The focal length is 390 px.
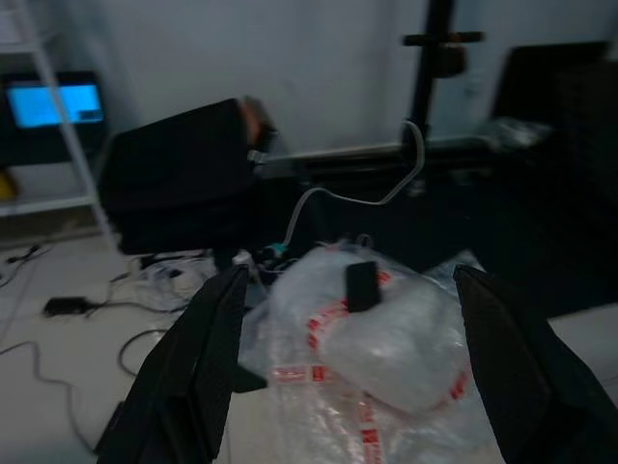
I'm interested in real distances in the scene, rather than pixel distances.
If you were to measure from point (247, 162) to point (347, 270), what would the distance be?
0.454m

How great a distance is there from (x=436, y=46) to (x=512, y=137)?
0.529 metres

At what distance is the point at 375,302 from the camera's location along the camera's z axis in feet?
2.615

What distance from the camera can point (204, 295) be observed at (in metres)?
0.093

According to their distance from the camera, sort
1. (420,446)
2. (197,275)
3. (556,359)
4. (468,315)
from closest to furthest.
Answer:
(556,359)
(468,315)
(420,446)
(197,275)

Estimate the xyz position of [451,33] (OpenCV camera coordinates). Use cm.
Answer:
(43.1, -58.7, 118.6)

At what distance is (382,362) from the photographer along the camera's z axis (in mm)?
704

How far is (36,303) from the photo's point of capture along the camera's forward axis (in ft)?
3.558

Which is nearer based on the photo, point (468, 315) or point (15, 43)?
point (468, 315)

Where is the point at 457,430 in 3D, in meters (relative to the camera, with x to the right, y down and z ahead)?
(0.290, 0.401, 0.767)

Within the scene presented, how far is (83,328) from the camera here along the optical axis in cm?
102.0

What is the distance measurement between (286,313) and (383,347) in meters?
0.239

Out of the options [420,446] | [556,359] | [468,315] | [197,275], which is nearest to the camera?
[556,359]

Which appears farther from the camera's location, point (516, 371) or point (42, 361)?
point (42, 361)

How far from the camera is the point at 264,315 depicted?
0.977 meters

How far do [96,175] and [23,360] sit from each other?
51.8 centimetres

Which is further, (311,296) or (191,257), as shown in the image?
(191,257)

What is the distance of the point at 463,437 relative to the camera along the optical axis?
2.520 feet

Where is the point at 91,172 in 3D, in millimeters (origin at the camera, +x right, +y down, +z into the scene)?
(-626, -155, 1120)

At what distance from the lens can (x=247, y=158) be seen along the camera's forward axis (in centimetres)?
112.9

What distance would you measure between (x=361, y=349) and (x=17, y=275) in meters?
1.073

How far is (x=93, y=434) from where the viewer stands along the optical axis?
2.678 ft
